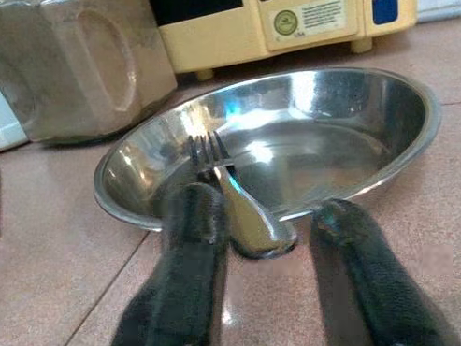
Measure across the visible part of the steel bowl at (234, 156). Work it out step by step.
Physical size ≈ 15.8 cm
Endpoints: (94, 185), (439, 114)
Size in the image = √((439 − 94)² + (185 − 114)²) = 352 px
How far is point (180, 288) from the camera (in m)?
0.063
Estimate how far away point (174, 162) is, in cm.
22.4
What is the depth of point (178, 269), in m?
0.068
